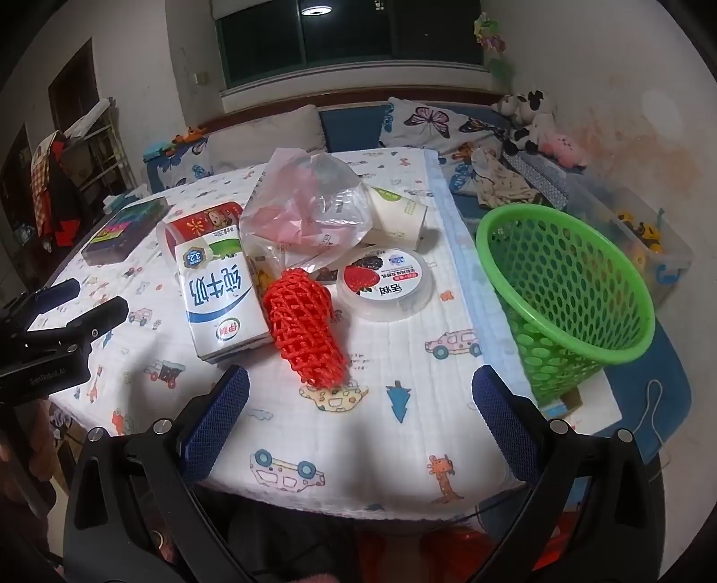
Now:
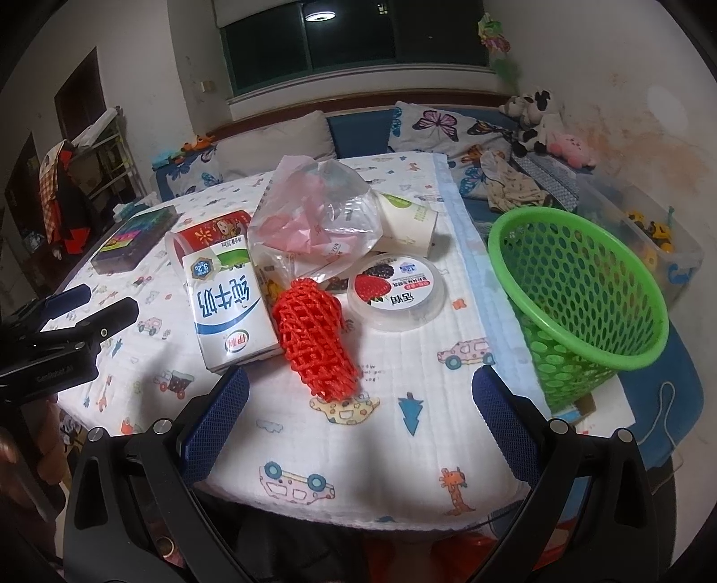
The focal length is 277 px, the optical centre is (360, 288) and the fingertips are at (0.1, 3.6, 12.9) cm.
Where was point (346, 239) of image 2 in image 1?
[336, 230]
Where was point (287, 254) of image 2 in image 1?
[278, 245]
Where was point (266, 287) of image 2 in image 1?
[257, 277]
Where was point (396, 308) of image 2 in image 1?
[384, 299]
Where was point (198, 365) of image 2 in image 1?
[189, 354]
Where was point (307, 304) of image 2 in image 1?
[298, 293]
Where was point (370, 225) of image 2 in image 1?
[360, 218]
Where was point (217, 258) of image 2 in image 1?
[209, 247]
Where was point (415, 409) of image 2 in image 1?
[403, 397]
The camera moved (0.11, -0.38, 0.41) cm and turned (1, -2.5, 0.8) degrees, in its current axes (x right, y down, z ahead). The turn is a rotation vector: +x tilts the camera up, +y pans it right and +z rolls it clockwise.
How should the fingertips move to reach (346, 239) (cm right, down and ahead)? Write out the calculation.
Match in image 1: (336, 230)
Lens distortion: small
Corrected for the turn = (336, 230) rotated by (-1, 2.5, -0.8) degrees = (347, 235)
Shift in y = 235 - 239 = -4 px, too small to triangulate
Depth by eye: about 24.6 cm
Right of the camera = (x - centre x) * depth / focal length = (346 - 360) * 24.6 / 277 = -1.2 cm
Down from the camera = (y - centre y) * depth / focal length = (239 - 288) * 24.6 / 277 = -4.4 cm
Offset = (right, down, depth) - fingertips = (-1.2, -4.4, 24.6) - (0.1, 3.6, 12.9) = (-1.3, -8.0, 11.7) cm
Between the fingers? no
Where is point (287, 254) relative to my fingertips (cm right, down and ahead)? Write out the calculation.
Match in image 1: (278, 245)
Lens distortion: small
Corrected for the turn = (278, 245) rotated by (-1, 2.5, -0.8) degrees = (291, 251)
Shift in x = 291 - 287 = 4 px, too small to triangulate
Depth by eye: about 25.0 cm
Right of the camera: about -6.8 cm
Down from the camera: about -3.2 cm
Offset = (right, down, depth) - fingertips = (-6.8, -3.2, 25.0) - (0.1, 3.6, 12.9) = (-6.9, -6.8, 12.1) cm
Between the fingers? no
